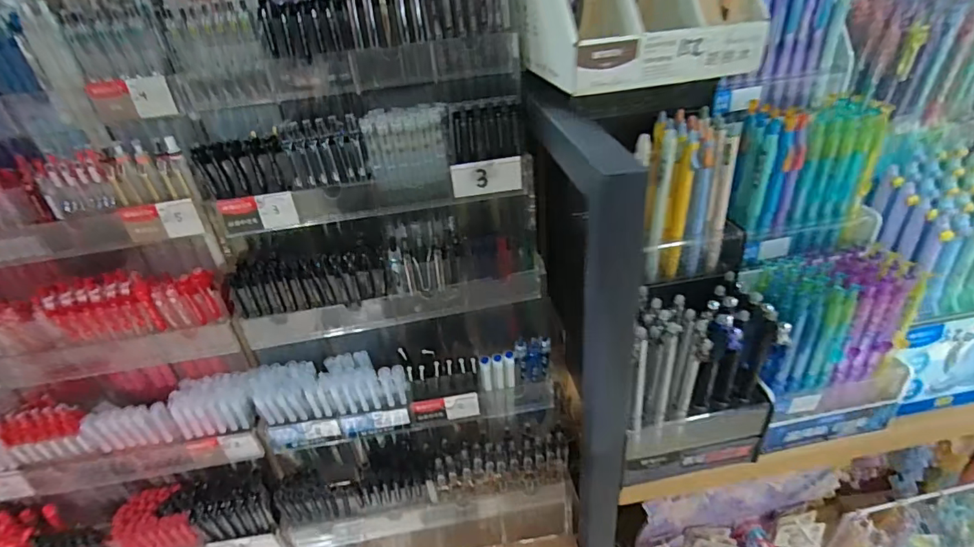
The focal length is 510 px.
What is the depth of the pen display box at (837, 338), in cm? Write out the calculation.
Edges: (835, 252), (835, 438)
Real span ≈ 17.6 cm
Span in the image = 438 - 252 = 186 px
Distance from the camera = focal length × real span / span in the image = 510 × 17.6 / 186 = 48.3 cm
